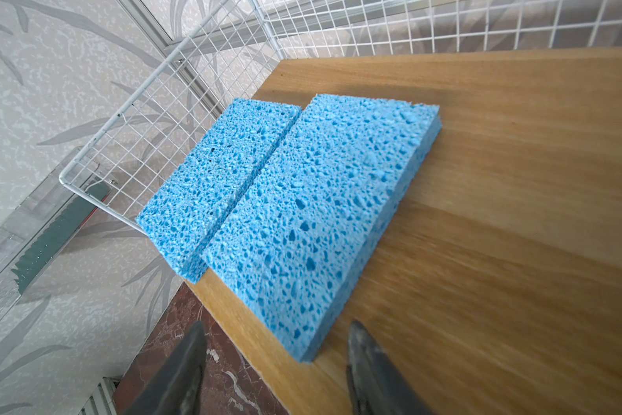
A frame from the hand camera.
In the real world, the longest dimension of the blue sponge near 289,250 is about 4.6 inches.
